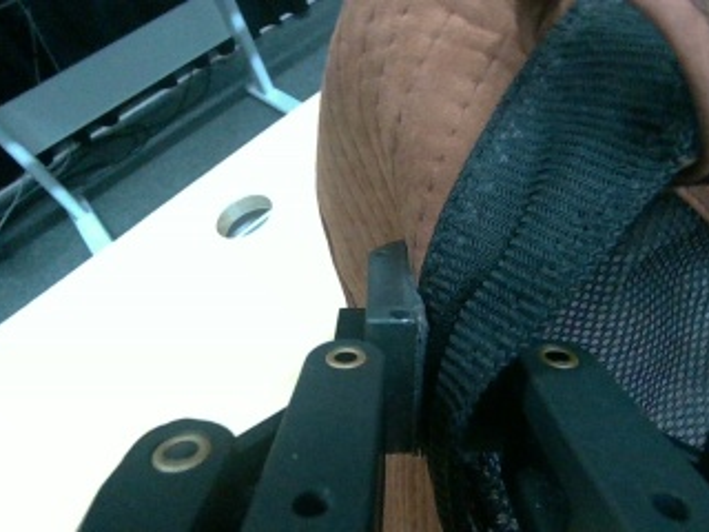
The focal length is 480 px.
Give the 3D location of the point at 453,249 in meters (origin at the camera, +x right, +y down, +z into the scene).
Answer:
(0.017, -0.003, 0.083)

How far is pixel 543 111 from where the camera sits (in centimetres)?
8.0

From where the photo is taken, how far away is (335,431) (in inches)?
2.34

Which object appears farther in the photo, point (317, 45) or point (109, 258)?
point (317, 45)

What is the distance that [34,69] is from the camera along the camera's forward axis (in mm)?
1551

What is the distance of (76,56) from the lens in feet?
5.33

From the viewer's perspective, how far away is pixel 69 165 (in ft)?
6.04

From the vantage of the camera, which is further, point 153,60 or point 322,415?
point 153,60

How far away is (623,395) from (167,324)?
0.33 meters

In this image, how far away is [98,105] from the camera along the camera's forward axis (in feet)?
4.84

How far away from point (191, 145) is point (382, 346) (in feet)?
5.84

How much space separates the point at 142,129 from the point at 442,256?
203.4cm

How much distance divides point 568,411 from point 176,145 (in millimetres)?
1854

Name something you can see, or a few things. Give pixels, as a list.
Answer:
- black inner band (530, 222)

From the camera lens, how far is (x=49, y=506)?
284 mm

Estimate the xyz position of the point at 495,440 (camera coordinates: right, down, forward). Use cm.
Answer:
(2.3, 2.9, 7.9)

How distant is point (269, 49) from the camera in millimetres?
2032

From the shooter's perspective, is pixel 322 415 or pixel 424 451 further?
pixel 424 451
